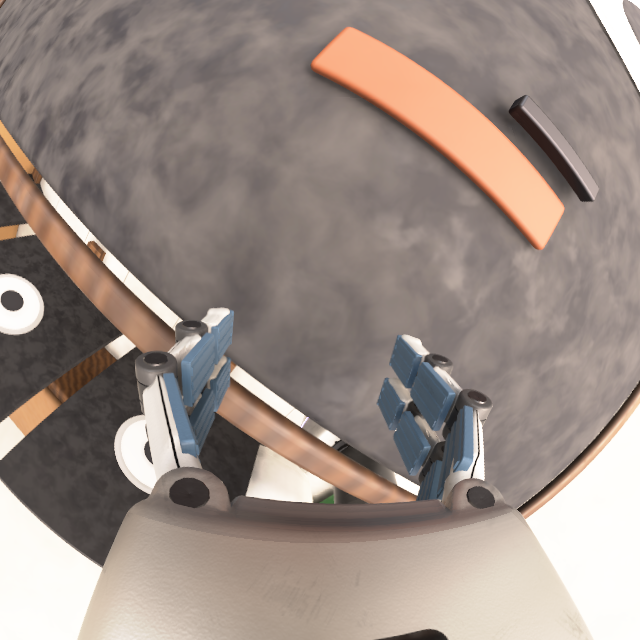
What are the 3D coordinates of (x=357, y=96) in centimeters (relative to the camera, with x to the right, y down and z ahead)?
(2.6, -15.3, 15.1)

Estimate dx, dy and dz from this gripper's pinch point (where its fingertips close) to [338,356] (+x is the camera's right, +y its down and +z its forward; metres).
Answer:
(0.018, 0.000, 0.064)

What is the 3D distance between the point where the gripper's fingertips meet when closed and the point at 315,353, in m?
0.06

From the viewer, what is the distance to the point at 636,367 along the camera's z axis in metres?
0.21

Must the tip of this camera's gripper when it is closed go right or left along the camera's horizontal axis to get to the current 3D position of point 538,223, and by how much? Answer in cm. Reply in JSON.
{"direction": "right", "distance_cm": 17.0}

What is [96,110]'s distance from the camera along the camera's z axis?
14.5cm

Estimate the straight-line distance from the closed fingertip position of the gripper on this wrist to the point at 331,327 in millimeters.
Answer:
62

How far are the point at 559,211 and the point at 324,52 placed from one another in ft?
0.69

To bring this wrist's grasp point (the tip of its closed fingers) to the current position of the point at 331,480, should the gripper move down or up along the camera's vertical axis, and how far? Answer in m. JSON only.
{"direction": "down", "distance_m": 0.122}

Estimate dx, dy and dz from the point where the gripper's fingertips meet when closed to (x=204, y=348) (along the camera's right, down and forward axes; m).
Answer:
(-0.040, -0.017, -0.044)

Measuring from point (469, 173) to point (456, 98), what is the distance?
0.186 ft

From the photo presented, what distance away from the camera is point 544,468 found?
0.26 metres

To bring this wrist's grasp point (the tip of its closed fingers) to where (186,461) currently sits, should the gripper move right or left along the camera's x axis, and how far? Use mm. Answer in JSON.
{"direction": "left", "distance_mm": 26}

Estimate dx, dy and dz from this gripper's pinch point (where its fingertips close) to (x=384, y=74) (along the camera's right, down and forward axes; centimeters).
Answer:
(4.7, -19.0, -1.1)

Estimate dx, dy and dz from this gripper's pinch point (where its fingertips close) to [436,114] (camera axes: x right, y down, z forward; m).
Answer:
(0.081, -0.164, -0.003)

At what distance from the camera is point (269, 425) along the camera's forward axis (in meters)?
0.22

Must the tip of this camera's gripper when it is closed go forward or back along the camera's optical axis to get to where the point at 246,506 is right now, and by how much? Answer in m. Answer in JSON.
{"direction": "back", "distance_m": 0.101}

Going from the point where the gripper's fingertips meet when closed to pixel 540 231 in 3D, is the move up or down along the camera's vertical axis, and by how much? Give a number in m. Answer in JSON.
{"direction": "up", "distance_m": 0.095}

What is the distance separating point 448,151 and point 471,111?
40 millimetres

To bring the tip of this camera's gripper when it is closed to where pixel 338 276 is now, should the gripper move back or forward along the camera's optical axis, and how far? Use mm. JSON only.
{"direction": "forward", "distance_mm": 45}
